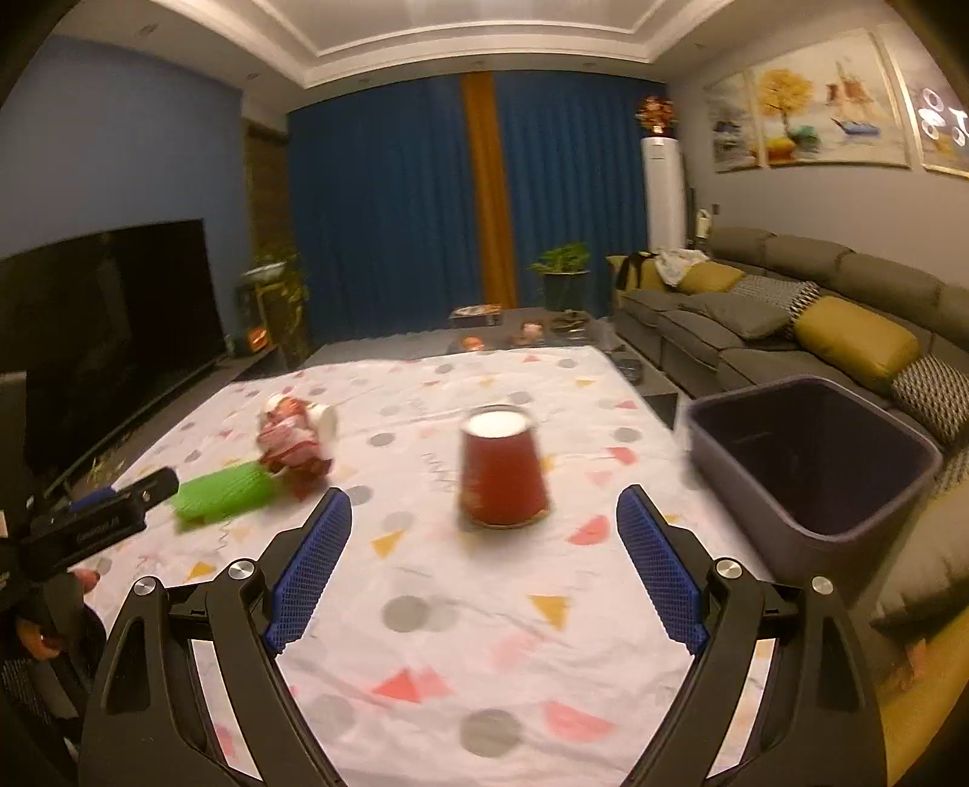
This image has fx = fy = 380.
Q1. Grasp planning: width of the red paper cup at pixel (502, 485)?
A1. For the red paper cup at pixel (502, 485), the width is 2.3 in.

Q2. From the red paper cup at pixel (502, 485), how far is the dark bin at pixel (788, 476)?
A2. In the real scene, the red paper cup at pixel (502, 485) and the dark bin at pixel (788, 476) are separated by 15.5 in, point to point.

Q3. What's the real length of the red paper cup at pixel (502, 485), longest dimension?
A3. The object referred to as the red paper cup at pixel (502, 485) is roughly 3.8 in long.

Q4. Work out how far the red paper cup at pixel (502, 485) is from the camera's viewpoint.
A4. The camera depth at the red paper cup at pixel (502, 485) is 10.6 in.

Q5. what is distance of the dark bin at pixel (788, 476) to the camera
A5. The camera sees the dark bin at pixel (788, 476) at a depth of 14.0 in.

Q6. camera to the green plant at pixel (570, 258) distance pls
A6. The distance from the camera to the green plant at pixel (570, 258) comes out to 55.0 in.

